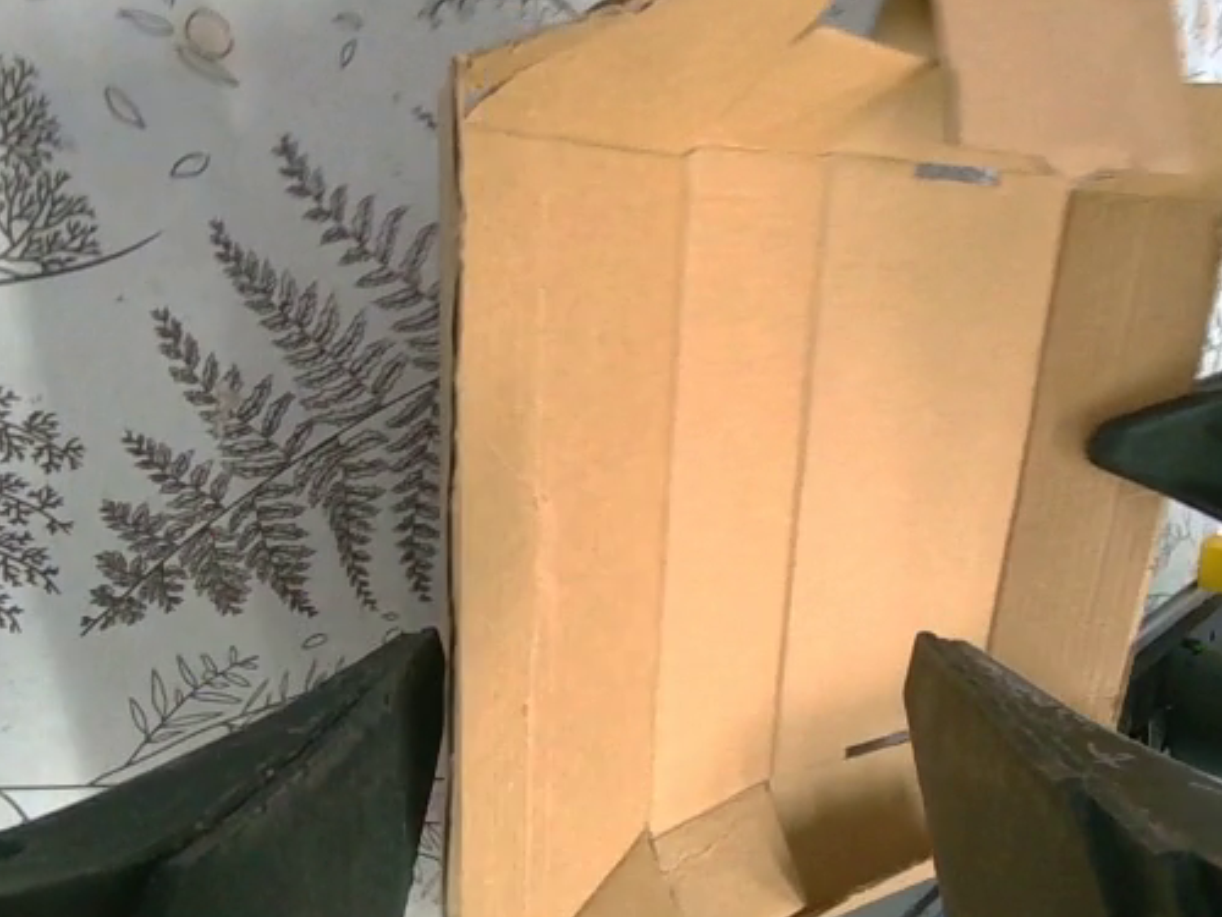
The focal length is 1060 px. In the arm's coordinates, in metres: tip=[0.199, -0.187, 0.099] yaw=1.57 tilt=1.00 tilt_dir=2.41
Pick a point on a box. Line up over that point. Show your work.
Box: at (839, 255)
Going straight down, the gripper lands at: (368, 563)
Error right in the picture: about 0.123 m
Error up in the picture: about 0.065 m
Picture right, in the arm's axes = (cos(yaw), sin(yaw)) = (cos(1.57), sin(1.57)) = (0.001, 1.000)
Picture up, in the arm's axes = (-sin(yaw), cos(yaw)) = (-1.000, 0.001)
Move = error right * picture right + error up * picture up = 0.123 * (0.001, 1.000) + 0.065 * (-1.000, 0.001) = (-0.065, 0.123) m
Goal = tip + move = (0.199, -0.187) + (-0.065, 0.123) = (0.134, -0.064) m
Distance to move = sqrt((-0.065)^2 + 0.123^2) = 0.139 m
Lined up already (within 0.02 m)? 0.139 >= 0.02, so no
